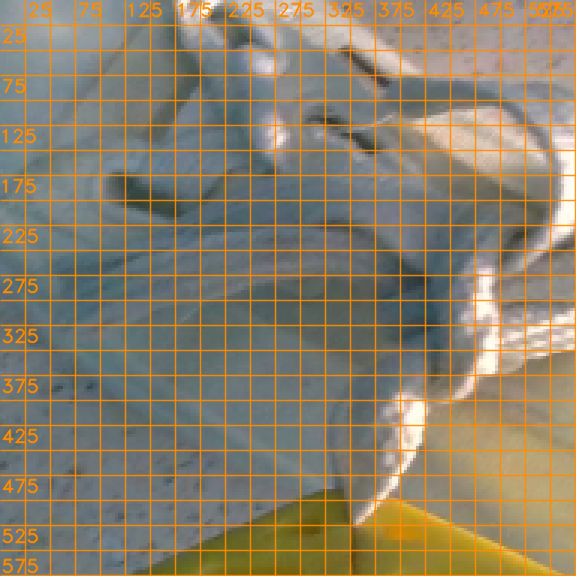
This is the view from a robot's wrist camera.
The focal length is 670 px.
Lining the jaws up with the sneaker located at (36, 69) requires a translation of 6cm to the left and 5cm up.
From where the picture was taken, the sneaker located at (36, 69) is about 13cm away.
